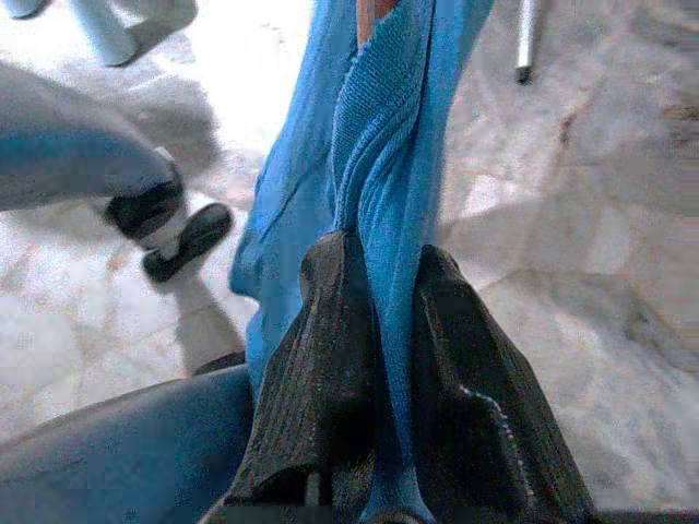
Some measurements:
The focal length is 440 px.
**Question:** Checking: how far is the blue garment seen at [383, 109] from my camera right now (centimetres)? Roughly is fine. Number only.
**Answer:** 8

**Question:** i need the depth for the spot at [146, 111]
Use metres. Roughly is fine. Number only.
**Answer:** 0.87

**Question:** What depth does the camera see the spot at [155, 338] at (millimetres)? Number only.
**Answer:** 781

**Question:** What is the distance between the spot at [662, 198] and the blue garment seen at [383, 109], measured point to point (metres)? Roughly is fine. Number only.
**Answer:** 1.06

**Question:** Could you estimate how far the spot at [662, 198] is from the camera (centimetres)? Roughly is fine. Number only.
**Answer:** 92

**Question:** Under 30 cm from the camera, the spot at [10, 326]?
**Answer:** No.

